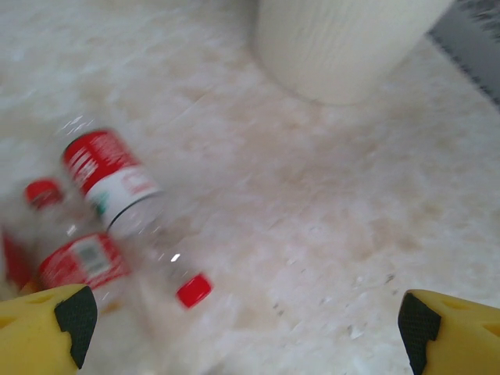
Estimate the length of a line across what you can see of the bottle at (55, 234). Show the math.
Actual span ≈ 13.4 cm
Endpoints: (24, 193), (112, 307)
Span in the image = √((112 - 24)² + (307 - 193)²) = 144 px
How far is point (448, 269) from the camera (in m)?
0.372
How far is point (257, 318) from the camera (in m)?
0.308
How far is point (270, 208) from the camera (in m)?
0.366
